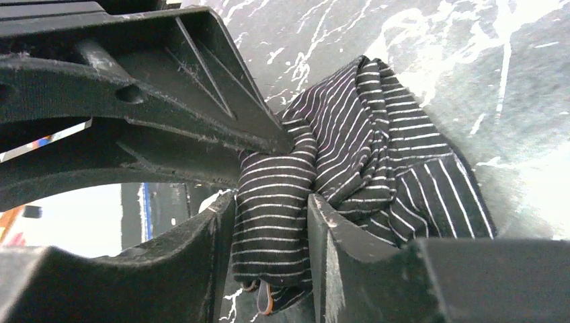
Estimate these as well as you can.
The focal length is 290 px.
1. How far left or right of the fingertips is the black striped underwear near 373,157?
0.046 m right
